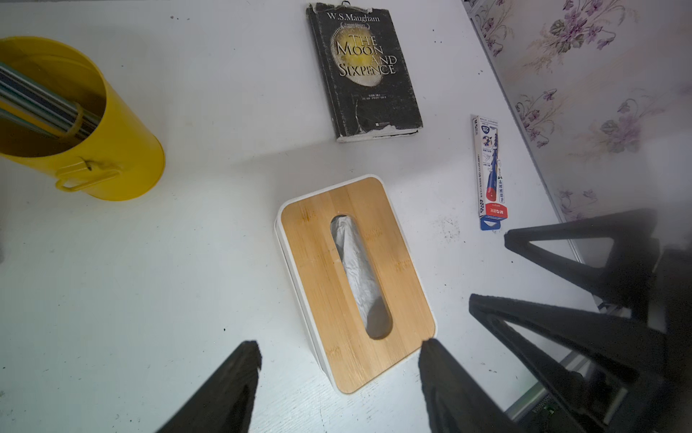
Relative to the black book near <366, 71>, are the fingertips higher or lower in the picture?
The fingertips are lower in the picture.
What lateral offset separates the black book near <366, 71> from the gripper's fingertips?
Lining my fingers up with the black book near <366, 71> takes a sideways move of 4.0 cm right.
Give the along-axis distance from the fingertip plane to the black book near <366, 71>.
Only counting the approach direction, the black book near <366, 71> is forward of the fingertip plane by 38.9 cm.
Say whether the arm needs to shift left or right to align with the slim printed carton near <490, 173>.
Relative to the gripper, the slim printed carton near <490, 173> is on the right.
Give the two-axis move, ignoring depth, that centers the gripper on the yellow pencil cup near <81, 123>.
In the plane at right angles to the fingers, the tool must move to align with the yellow pencil cup near <81, 123> by 23.0 cm left and 5.8 cm up.
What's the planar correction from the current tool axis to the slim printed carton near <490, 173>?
To line the gripper up with the slim printed carton near <490, 173> in its own frame, it should move 26.8 cm right and 4.8 cm down.
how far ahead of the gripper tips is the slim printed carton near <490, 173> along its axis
Only counting the approach direction, the slim printed carton near <490, 173> is forward of the fingertip plane by 35.7 cm.
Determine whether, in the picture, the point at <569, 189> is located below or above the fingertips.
The point at <569, 189> appears above the fingertips in the picture.
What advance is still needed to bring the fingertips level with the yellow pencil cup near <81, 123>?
Only counting the approach direction, the yellow pencil cup near <81, 123> is forward of the fingertip plane by 16.3 cm.
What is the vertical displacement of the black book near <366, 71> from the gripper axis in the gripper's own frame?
Measured in the wrist cam image, the black book near <366, 71>'s vertical distance from the end effector's aim line is 10.3 cm up.
